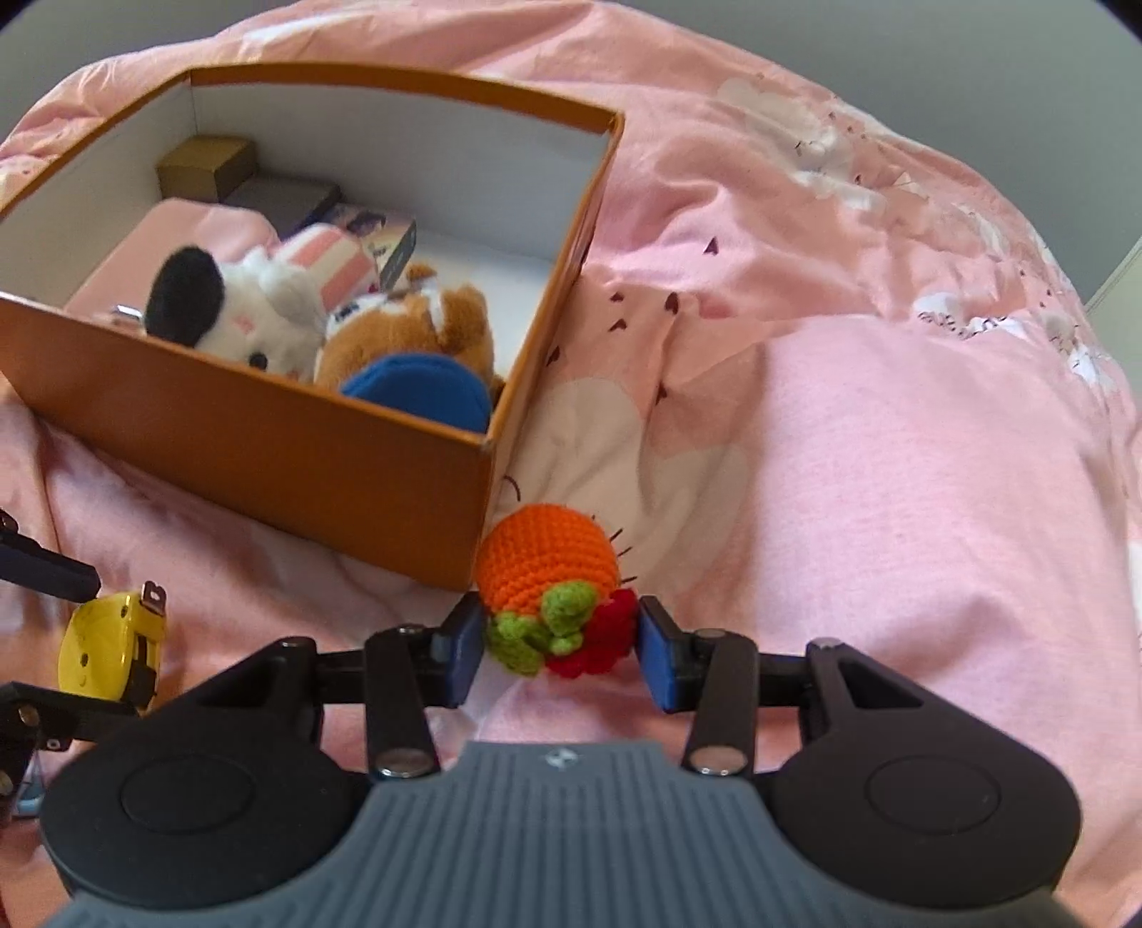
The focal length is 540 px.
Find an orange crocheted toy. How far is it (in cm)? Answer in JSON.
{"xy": [553, 597], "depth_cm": 12.8}
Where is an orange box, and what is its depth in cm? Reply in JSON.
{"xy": [378, 485], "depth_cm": 15.3}
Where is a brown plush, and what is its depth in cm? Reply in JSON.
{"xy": [394, 323], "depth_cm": 16.0}
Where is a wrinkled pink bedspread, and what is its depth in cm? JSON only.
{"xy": [870, 427], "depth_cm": 16.5}
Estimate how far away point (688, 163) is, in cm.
33.2
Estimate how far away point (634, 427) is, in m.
0.252
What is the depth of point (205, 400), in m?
0.135
